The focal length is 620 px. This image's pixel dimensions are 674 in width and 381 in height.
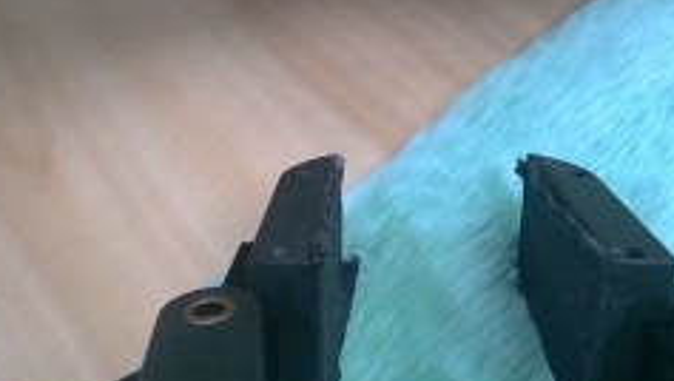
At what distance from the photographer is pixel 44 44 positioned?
0.150 meters

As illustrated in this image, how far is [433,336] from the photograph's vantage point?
108 millimetres

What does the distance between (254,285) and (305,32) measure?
0.090 meters

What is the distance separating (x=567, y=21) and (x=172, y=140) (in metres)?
0.095

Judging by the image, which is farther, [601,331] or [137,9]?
[137,9]

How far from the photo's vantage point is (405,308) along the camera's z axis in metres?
0.111

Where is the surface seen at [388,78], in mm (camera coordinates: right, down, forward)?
(12, -25, 138)

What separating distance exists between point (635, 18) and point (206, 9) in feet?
0.342

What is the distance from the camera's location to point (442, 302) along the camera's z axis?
11.0 cm

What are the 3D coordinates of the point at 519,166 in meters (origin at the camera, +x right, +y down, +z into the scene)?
(0.029, -0.004, 0.096)

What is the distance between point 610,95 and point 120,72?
110 mm

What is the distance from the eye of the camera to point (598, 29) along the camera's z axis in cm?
14.1

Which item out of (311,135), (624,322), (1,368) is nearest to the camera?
(624,322)

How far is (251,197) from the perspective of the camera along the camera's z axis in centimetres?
12.5

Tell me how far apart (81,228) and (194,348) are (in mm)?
71

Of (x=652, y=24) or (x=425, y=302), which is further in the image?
(x=652, y=24)

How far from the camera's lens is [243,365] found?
60mm

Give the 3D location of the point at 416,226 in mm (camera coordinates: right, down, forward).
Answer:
(16, 7, 119)

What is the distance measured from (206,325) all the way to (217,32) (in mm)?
98

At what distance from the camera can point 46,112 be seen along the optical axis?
0.456 ft

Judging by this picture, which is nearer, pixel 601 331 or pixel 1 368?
pixel 601 331

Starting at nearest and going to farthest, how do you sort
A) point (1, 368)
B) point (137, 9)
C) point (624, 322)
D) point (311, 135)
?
point (624, 322), point (1, 368), point (311, 135), point (137, 9)

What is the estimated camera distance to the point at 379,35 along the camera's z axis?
145 mm
